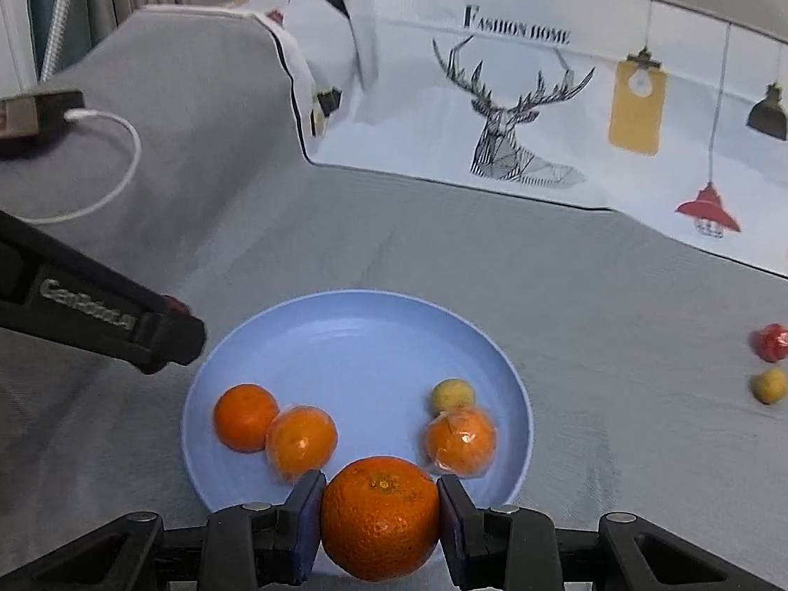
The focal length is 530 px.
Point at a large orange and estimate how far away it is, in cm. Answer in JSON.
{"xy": [380, 516], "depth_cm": 12.0}
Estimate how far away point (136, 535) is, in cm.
8.2
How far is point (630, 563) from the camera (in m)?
0.07
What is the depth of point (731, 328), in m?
0.38
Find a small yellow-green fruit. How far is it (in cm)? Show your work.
Position in the image: (452, 395)
Opposite edges: (430, 400), (473, 390)
Span in pixels = √((473 − 430)² + (400 − 390)²) = 44 px
Actual span ≈ 2.6 cm
Depth = focal length × actual span ÷ span in pixels = 530 × 2.6 ÷ 44 = 31.3 cm
